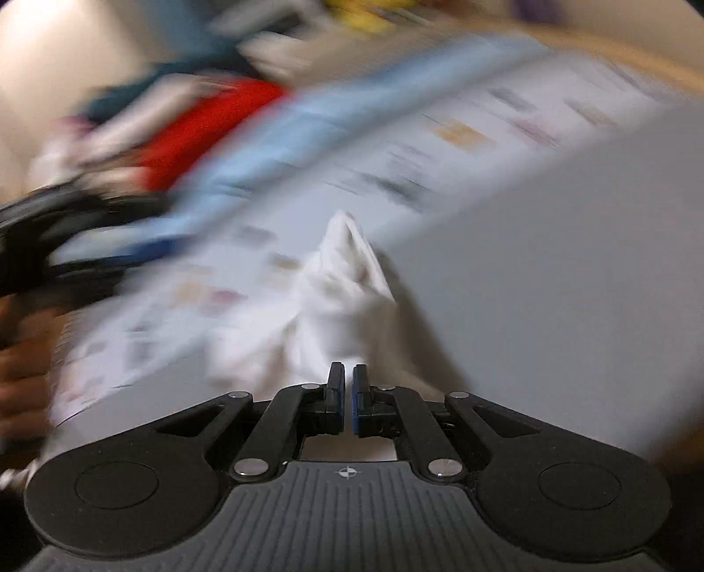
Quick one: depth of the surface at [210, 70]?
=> 843mm
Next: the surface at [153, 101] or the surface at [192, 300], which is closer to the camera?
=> The surface at [192, 300]
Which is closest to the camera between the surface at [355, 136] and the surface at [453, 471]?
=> The surface at [453, 471]
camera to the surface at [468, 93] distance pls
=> 658mm
